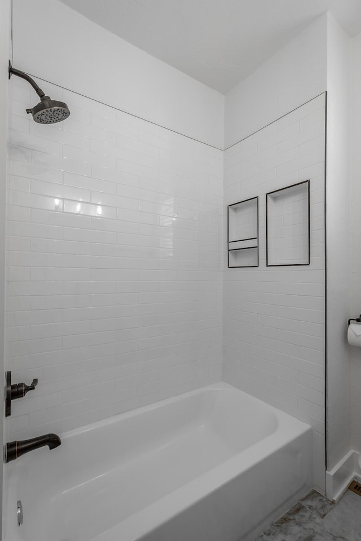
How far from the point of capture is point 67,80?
5.26 feet

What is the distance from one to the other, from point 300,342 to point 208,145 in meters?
1.68

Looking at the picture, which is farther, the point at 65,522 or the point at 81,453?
the point at 81,453

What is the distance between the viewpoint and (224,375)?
7.66 ft

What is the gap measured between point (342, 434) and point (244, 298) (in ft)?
3.46

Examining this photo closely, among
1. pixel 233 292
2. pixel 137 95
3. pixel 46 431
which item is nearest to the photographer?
pixel 46 431

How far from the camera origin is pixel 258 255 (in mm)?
2045

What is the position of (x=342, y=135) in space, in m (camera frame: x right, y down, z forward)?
(1.02, -0.85, 1.71)

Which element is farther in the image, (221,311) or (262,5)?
(221,311)

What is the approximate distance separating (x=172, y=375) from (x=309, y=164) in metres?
1.73

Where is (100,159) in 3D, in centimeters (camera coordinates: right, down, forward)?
(-51, -71, 173)

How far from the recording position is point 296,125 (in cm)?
178

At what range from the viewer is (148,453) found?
1.82m

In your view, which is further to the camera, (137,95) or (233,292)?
(233,292)

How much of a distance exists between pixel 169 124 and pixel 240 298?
4.73 feet

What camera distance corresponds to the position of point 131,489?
5.07 feet

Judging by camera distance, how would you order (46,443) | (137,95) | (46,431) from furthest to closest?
1. (137,95)
2. (46,431)
3. (46,443)

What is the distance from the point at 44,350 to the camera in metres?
1.54

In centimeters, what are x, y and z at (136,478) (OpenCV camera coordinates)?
(-26, 124, 163)

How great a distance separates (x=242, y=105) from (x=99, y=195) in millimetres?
1405

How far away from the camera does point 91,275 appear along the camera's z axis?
169cm

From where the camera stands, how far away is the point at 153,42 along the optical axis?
1825 millimetres

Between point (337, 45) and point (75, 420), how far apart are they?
279 cm
